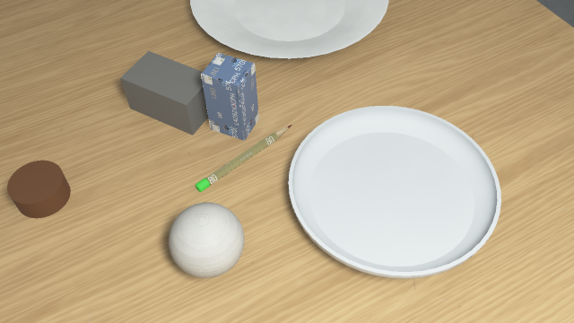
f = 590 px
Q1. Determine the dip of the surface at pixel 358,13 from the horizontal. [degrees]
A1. 21

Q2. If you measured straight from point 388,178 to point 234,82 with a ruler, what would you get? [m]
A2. 0.154

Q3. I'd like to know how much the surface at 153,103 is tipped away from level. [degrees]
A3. 90

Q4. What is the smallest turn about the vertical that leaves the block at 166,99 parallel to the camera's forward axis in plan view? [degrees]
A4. 60

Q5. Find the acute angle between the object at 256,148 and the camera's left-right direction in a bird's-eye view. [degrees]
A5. 42

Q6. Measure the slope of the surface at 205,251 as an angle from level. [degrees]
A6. 49

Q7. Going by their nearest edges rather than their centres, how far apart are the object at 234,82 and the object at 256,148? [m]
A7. 0.013

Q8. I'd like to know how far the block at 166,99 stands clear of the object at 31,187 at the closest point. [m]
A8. 0.095

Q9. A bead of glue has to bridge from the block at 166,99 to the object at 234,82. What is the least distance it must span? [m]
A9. 0.008

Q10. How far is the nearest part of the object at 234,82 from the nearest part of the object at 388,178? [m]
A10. 0.056

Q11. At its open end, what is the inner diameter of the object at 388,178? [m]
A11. 0.165

